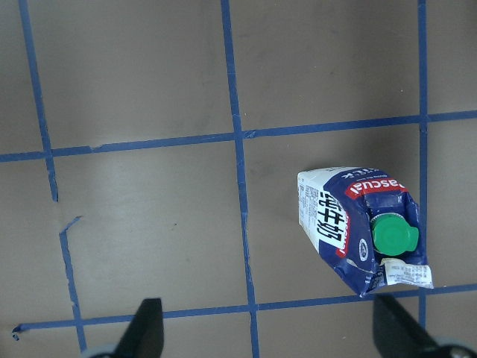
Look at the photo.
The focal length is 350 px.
Before approaching the green cap, how far must I move horizontally and vertically to be lined up? Answer in m.
=> 0.108 m right; 0.001 m up
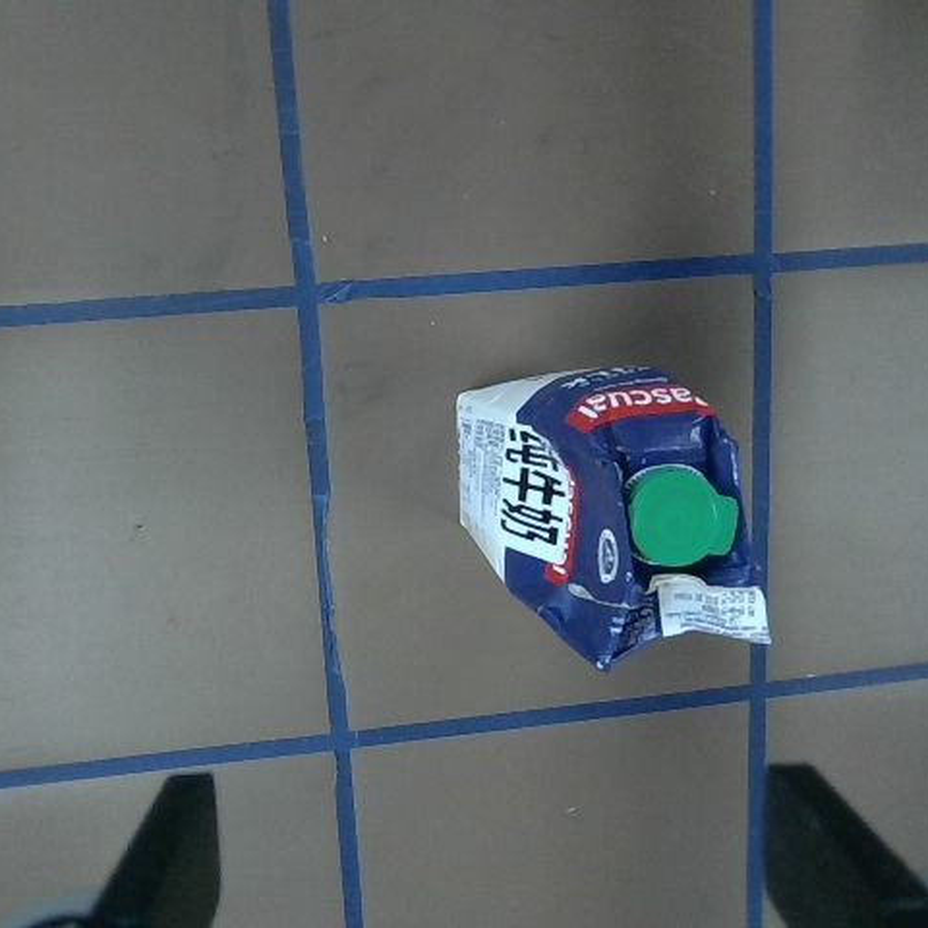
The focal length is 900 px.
Before approaching the green cap, how far must I move horizontally and vertically to be lined up? Answer in m.
=> 0.071 m right; 0.025 m up
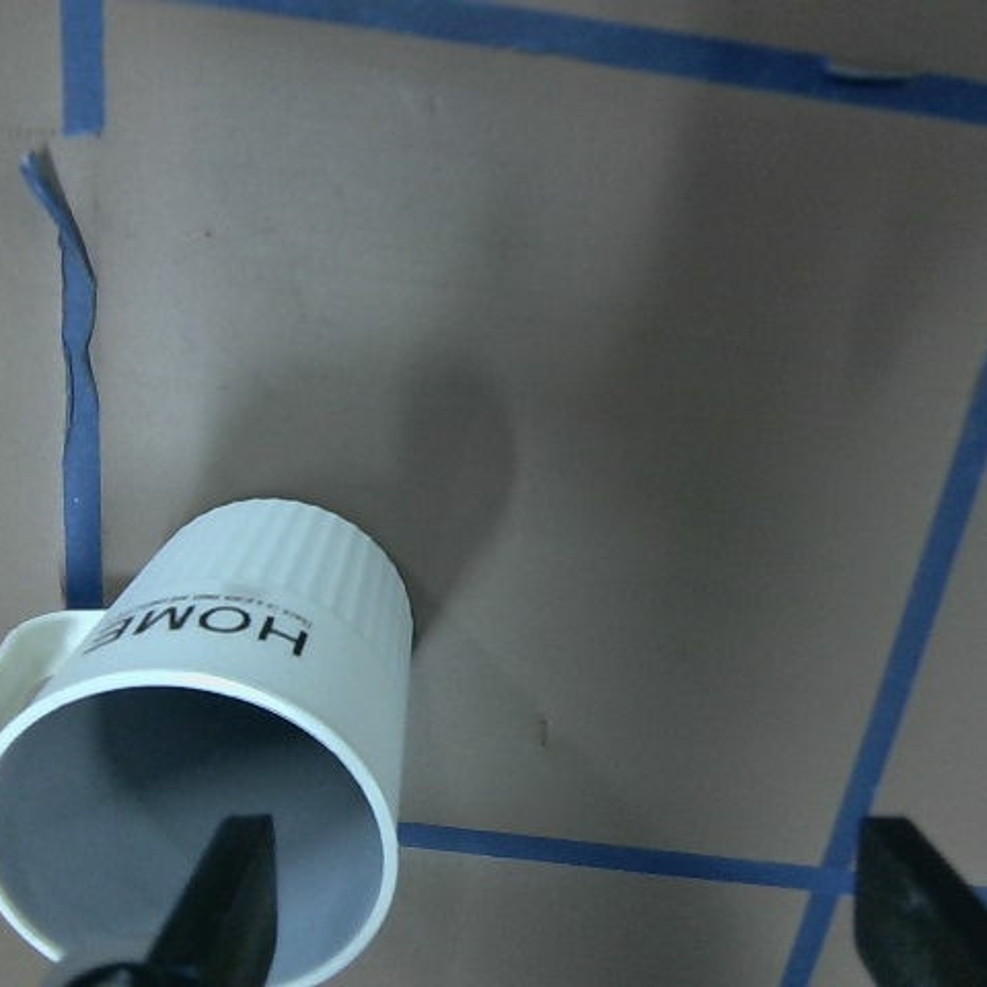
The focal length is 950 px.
Before approaching the cup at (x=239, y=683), how far must I move horizontally and vertically to be lined up? Answer in m.
=> 0.058 m left; 0.021 m up
